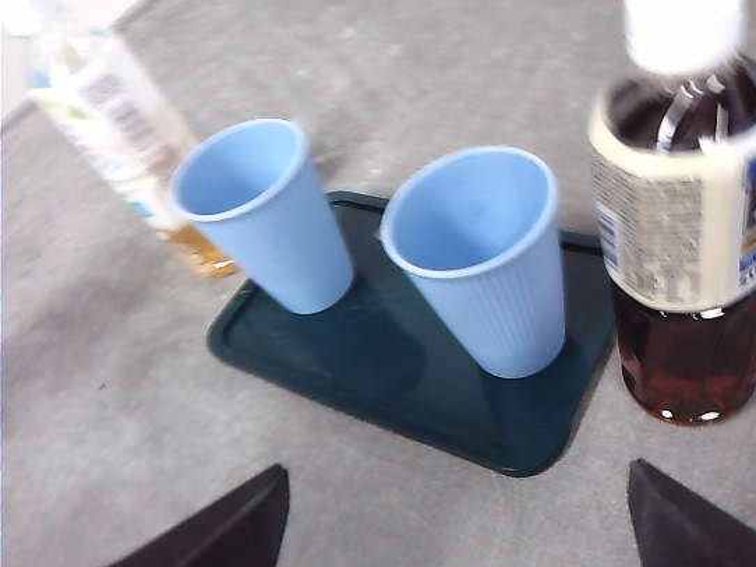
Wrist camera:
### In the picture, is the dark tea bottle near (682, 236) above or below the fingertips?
Above.

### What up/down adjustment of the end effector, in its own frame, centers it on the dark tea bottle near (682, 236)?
Up: 1.0 in.

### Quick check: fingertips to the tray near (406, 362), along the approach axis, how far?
Approx. 9.5 in.

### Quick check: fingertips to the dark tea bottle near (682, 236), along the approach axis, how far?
Approx. 4.1 in.

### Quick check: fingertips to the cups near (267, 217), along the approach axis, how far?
Approx. 9.4 in.

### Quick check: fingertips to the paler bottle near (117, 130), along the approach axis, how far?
Approx. 11.1 in.

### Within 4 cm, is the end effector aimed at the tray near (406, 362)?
No.

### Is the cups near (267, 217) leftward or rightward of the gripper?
Left.

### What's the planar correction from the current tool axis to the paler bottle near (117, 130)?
Left: 7.8 in, then up: 1.9 in.

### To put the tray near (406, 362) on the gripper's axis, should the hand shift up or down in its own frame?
Down.

